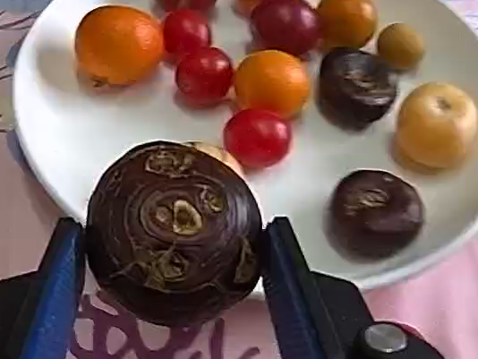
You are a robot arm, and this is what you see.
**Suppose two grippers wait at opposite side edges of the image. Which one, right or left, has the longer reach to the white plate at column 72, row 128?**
right

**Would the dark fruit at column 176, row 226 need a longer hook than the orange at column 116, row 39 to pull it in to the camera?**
no

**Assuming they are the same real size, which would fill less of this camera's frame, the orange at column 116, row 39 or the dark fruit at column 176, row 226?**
the orange

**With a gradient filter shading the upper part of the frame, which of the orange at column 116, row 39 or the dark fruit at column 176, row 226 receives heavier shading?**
the orange

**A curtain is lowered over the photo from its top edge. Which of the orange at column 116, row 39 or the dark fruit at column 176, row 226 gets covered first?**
the orange

